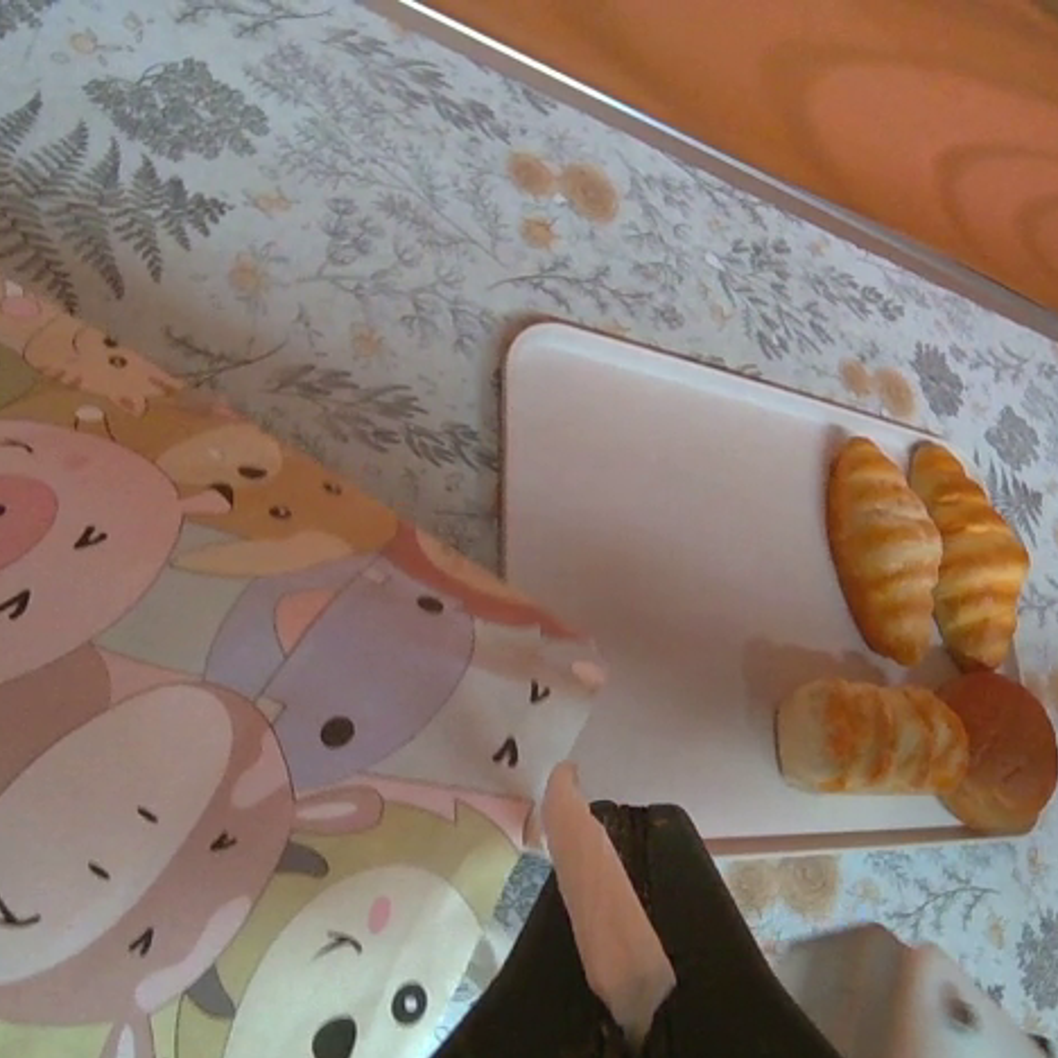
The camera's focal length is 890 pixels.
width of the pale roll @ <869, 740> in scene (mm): 55
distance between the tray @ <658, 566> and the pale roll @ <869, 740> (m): 0.138
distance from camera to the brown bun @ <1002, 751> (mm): 501
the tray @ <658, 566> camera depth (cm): 46.5
